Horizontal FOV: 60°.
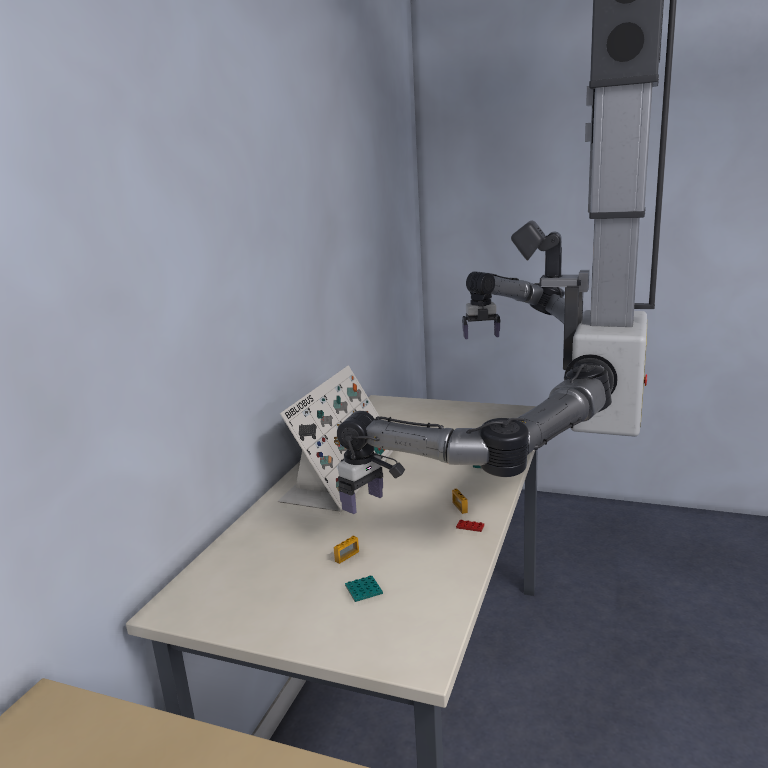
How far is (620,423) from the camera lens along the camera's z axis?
1738 millimetres

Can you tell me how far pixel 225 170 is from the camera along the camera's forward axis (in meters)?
1.631

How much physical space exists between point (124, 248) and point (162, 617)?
75.7 cm

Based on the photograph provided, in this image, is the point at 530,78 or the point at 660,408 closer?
the point at 530,78

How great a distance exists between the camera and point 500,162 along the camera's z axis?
2899mm

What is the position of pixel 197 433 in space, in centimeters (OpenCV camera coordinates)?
(-44.5, 11.8, 158.6)

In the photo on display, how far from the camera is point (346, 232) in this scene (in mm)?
2333

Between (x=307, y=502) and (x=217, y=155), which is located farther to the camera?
(x=307, y=502)

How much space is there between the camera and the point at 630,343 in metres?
1.664

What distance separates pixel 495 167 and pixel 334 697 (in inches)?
86.74

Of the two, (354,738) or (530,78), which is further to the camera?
(530,78)

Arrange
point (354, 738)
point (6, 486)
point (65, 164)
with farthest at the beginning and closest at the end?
point (354, 738) → point (65, 164) → point (6, 486)

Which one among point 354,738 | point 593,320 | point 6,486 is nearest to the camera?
point 6,486

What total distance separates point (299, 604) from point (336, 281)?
1.204 meters

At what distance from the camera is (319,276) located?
2152 millimetres

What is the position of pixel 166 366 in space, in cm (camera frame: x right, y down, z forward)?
(-48.0, -3.9, 146.5)

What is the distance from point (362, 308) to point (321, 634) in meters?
1.441

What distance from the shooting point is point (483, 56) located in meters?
2.787

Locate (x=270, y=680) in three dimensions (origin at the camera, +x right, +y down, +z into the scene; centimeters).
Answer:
(-34.1, 89.2, 199.8)

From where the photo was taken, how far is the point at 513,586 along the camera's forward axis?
2622 mm

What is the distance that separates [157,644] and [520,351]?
219.0 cm

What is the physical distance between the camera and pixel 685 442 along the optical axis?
3013mm

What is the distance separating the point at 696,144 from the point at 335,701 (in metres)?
2.454
